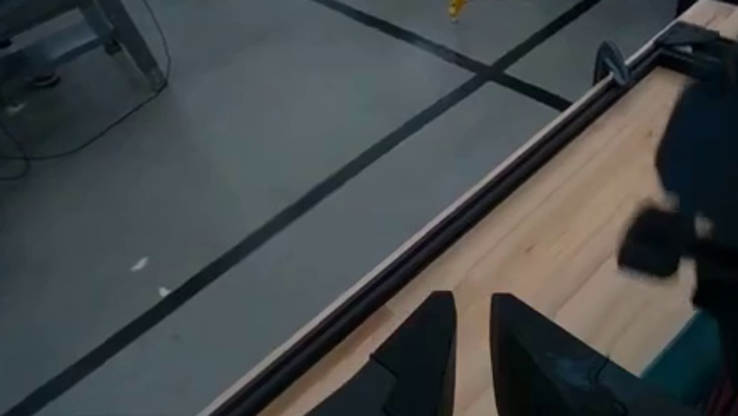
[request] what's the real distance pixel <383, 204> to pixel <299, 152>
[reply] Looks like 1.5 feet.
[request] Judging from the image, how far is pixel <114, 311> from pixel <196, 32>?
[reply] I get 5.6 feet.
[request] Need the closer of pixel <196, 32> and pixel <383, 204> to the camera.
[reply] Pixel <383, 204> is in front.
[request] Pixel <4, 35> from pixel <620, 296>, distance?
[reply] My estimate is 8.4 feet.
